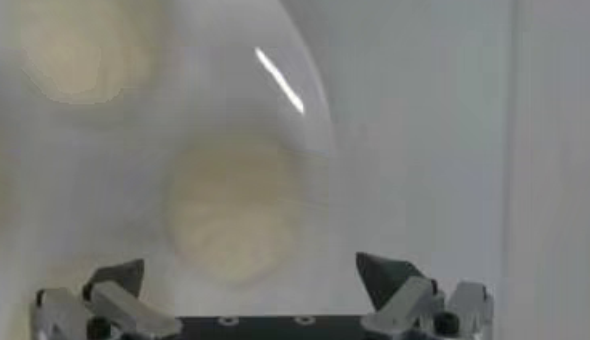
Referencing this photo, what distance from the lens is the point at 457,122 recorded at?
1.363 ft

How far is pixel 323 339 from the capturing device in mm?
161

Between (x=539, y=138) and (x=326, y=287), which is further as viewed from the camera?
(x=539, y=138)

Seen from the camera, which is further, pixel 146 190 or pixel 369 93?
pixel 369 93

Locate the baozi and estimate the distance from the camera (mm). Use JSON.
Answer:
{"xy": [233, 209], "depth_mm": 304}

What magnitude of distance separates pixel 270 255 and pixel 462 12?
0.811 feet

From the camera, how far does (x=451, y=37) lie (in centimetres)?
41.2

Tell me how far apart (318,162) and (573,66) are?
0.986 ft

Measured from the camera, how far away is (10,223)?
0.794ft

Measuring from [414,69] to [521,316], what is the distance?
21.9 centimetres

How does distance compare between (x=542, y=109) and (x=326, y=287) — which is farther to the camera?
(x=542, y=109)

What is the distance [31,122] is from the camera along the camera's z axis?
0.25 m

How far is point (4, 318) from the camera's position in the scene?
0.789 feet

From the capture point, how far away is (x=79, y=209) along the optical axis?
260 mm

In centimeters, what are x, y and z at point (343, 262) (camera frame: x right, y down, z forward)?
(3.0, 5.9, 35.0)

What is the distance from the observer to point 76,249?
25.9 centimetres

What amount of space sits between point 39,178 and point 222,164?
9.9 centimetres

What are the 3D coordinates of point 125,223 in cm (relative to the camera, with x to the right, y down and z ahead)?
(-9.0, 2.9, 27.3)
